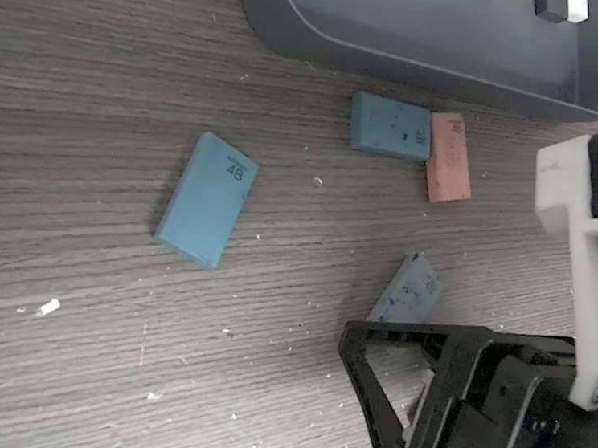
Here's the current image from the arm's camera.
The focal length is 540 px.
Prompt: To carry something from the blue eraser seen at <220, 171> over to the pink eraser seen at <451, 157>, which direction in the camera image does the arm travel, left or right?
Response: right

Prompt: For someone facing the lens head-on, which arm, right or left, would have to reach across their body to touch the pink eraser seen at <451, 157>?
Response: right

